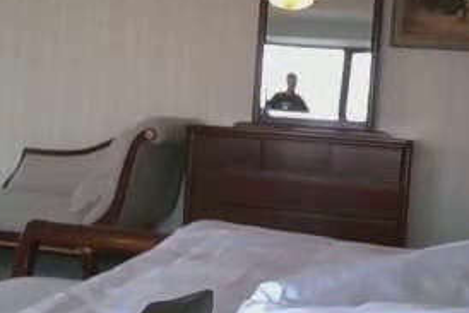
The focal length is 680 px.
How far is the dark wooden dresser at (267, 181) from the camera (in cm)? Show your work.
True size ≈ 111.7 cm
Edge pixels: (187, 176), (408, 190)
Size in the image = √((408 − 187)² + (190 − 176)²) = 221 px
Depth = focal length × true size ÷ size in the image = 680 × 111.7 ÷ 221 = 343.7 cm
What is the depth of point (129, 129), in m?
3.623
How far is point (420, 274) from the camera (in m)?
0.789
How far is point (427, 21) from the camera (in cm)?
371.6
